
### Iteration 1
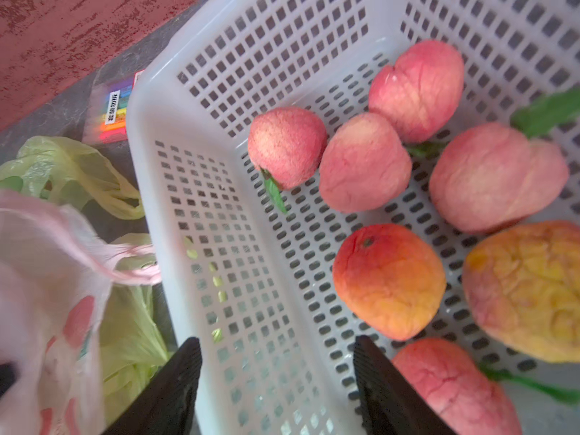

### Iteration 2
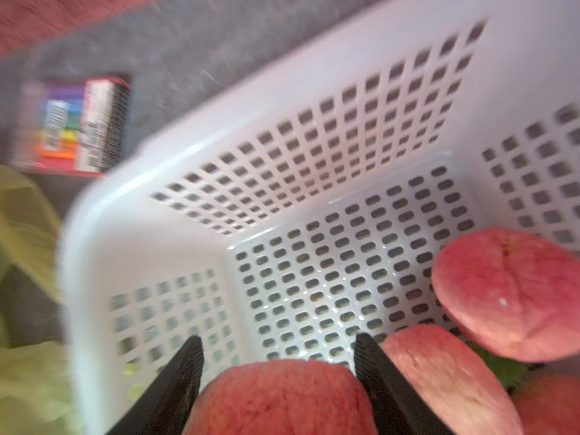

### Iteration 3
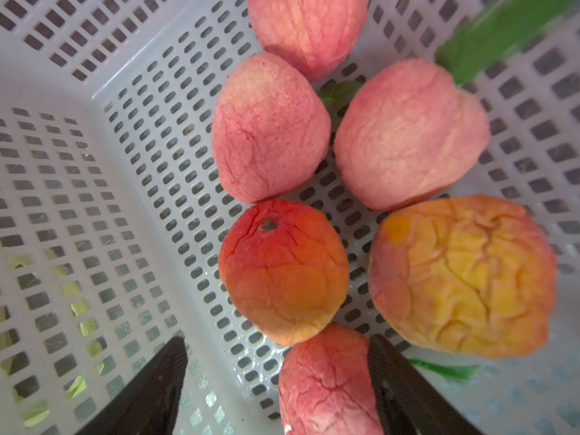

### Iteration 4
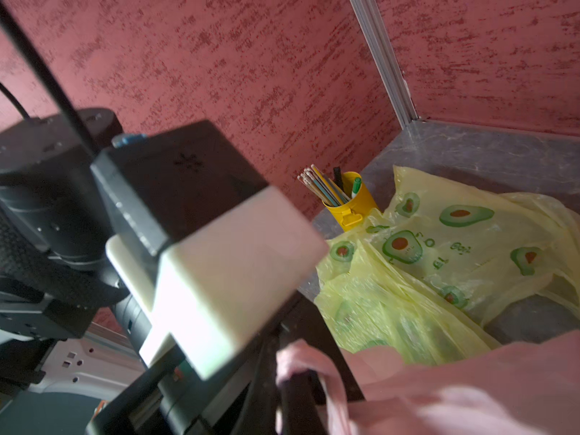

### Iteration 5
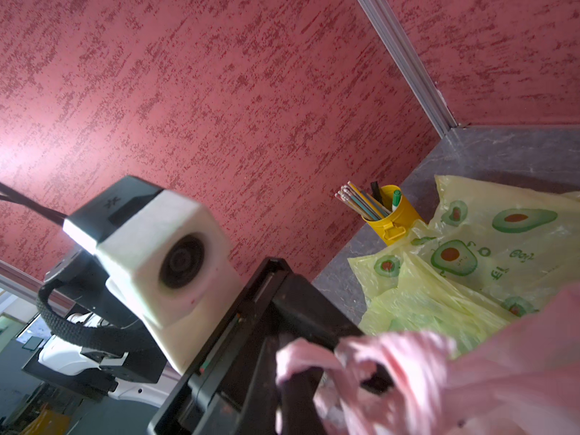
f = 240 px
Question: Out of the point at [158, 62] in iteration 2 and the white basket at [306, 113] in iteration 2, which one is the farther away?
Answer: the point at [158, 62] in iteration 2


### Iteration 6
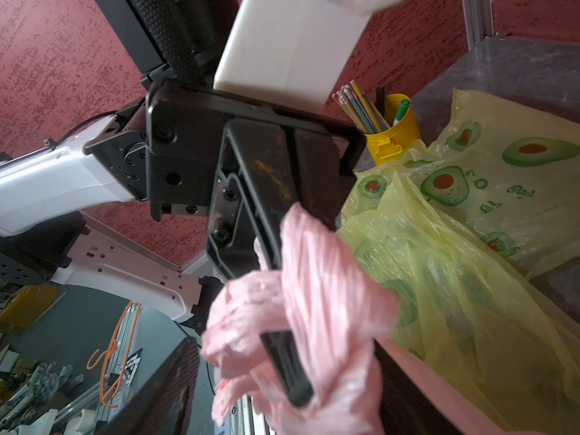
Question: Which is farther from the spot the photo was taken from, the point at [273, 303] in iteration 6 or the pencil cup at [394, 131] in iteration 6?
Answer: I think the pencil cup at [394, 131] in iteration 6.

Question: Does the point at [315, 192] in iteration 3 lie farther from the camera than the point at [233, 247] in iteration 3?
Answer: yes

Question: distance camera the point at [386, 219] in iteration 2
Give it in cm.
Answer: The depth is 18.3 cm.

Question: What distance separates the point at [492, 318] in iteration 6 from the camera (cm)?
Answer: Approximately 29.6 cm.

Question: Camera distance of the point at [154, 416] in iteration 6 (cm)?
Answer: Roughly 6.2 cm from the viewpoint.

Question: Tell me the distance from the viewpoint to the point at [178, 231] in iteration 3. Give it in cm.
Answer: About 17.7 cm.

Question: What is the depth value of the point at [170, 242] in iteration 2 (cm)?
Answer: Somewhere near 15.3 cm.

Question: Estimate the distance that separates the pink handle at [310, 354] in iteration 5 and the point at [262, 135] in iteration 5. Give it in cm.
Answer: Approximately 56.9 cm.

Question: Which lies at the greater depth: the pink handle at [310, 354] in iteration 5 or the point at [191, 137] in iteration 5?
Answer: The more distant is the point at [191, 137] in iteration 5.

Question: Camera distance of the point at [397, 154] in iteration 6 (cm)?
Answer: Close to 44.6 cm.

